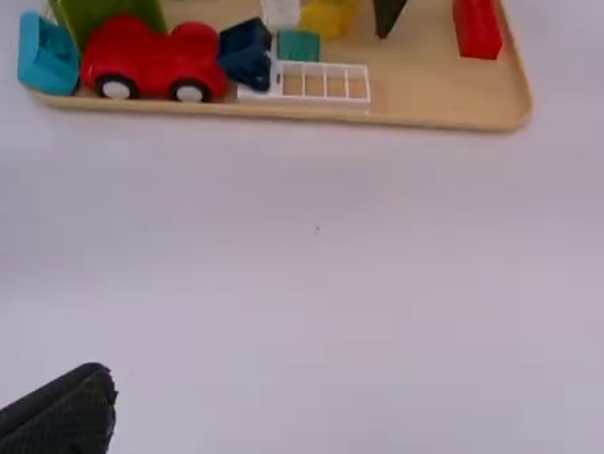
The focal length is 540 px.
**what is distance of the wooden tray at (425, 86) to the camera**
That's 43.2 cm.

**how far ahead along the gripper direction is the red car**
About 28.8 cm, forward only.

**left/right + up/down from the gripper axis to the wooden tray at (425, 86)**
Go 4.2 cm right and 3.8 cm down.

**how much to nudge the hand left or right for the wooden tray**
It comes to 4.2 cm right.

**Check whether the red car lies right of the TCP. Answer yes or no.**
No

